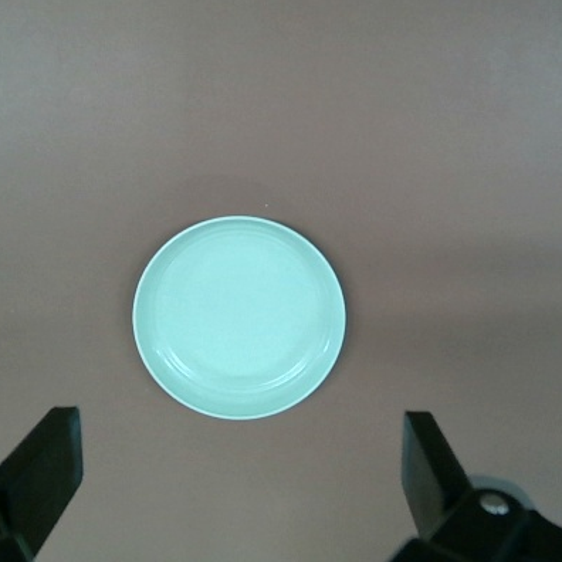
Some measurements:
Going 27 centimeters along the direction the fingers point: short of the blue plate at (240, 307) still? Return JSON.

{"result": true}

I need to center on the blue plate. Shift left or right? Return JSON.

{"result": "left"}

